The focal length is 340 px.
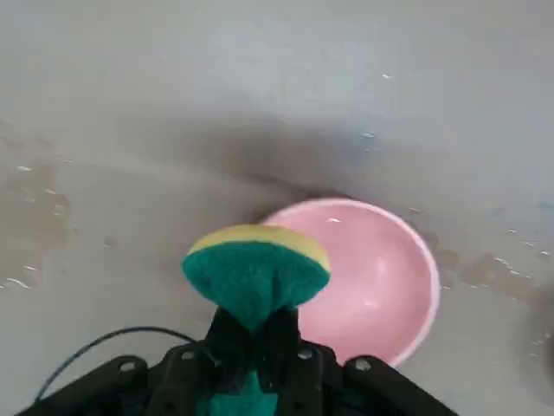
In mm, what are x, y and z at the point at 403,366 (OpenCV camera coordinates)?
(111, 138, 297)

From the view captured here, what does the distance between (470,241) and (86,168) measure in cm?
29.9

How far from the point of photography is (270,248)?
5.24 inches

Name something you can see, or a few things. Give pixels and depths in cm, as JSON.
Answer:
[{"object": "pink bowl", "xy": [381, 276], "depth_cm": 25.2}, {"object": "green sponge", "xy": [255, 273], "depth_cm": 13.3}]

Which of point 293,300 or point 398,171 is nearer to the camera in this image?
point 293,300

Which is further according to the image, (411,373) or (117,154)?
(411,373)

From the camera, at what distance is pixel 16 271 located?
0.900ft

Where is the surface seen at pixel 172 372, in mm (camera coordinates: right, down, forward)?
(-30, 45, 93)

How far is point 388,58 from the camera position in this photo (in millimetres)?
223

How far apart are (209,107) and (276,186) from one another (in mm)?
73

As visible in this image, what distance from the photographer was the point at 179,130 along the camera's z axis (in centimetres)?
23.9

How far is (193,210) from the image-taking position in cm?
25.6

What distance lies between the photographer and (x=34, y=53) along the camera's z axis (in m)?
0.225

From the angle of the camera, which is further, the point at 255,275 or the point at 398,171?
the point at 398,171

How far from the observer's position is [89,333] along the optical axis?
29.1 centimetres

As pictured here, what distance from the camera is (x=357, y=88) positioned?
0.229 meters

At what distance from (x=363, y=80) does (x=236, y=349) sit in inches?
7.58

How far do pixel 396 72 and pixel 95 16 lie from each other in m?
0.203
